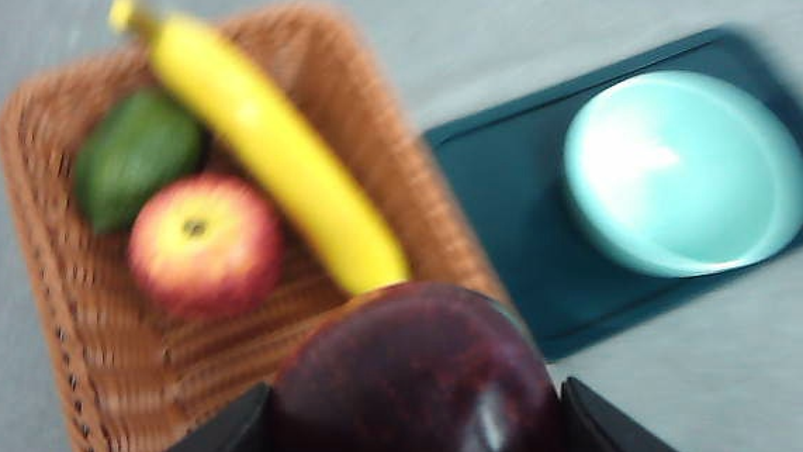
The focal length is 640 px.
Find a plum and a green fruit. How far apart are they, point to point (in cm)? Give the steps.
Plum: pixel (422, 432), depth: about 10.0 cm
Green fruit: pixel (135, 157), depth: about 31.6 cm
Gap across the image: about 15.8 cm
Depth gap = 31.6 - 10.0 = 21.6 cm
Straight-line distance = sqrt(gap across the image^2 + depth gap^2) = sqrt(15.8^2 + 21.6^2) = 26.8 cm
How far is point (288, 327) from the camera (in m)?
0.341
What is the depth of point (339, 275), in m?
0.322
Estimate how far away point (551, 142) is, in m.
0.410
